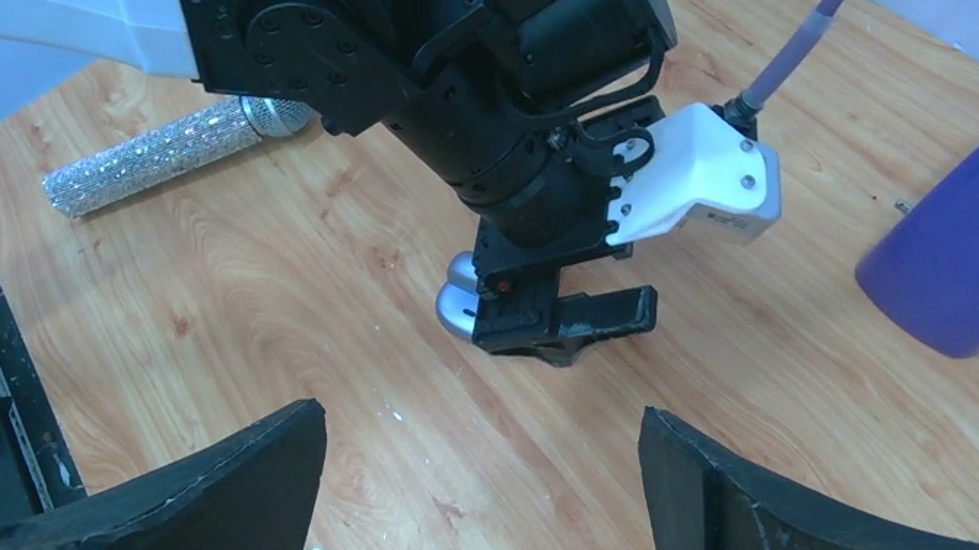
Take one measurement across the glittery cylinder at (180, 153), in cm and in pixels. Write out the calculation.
Actual size ≈ 4.2 cm
Endpoints: (168, 122), (187, 172)
Apparent size = √((187 - 168)² + (172 - 122)²) = 53 px
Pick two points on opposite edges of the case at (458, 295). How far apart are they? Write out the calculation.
Actual size ≈ 5.6 cm
Endpoints: (451, 332), (467, 251)
Apparent size = √((467 - 451)² + (332 - 251)²) = 83 px
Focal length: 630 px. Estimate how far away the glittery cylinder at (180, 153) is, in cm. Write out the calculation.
Distance from the camera = focal length · actual size / apparent size = 630 · 4.2 / 53 = 49.9 cm
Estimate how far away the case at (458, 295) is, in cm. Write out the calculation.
Distance from the camera = focal length · actual size / apparent size = 630 · 5.6 / 83 = 42.5 cm
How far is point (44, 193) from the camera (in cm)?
56.8
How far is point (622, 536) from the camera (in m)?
0.375
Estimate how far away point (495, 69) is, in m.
0.242
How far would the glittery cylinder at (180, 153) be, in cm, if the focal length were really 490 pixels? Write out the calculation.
Distance from the camera = focal length · actual size / apparent size = 490 · 4.2 / 53 = 38.8 cm
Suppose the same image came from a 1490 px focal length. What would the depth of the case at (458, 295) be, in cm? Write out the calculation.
Distance from the camera = focal length · actual size / apparent size = 1490 · 5.6 / 83 = 100.5 cm
